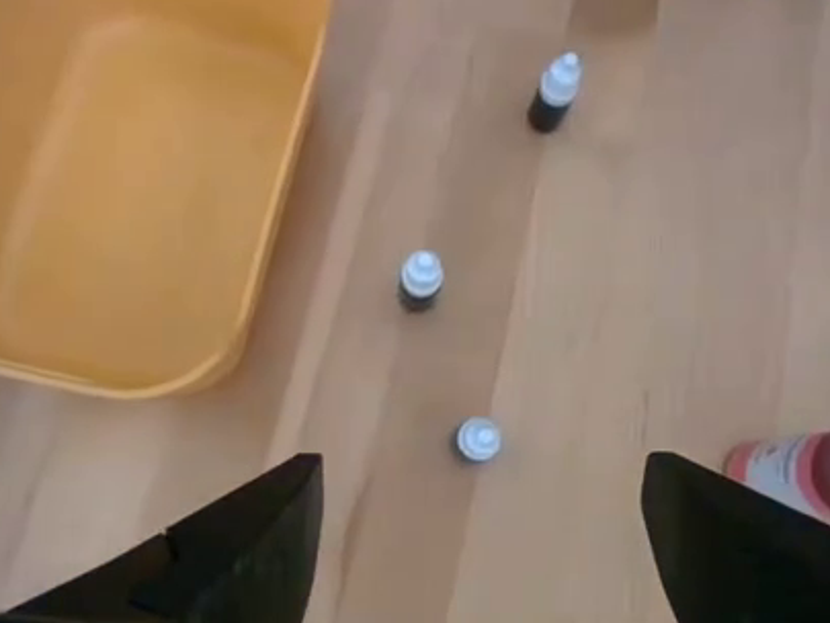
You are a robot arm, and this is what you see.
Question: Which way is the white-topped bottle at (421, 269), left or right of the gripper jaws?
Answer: left

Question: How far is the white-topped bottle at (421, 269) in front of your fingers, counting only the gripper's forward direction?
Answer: 7.3 in

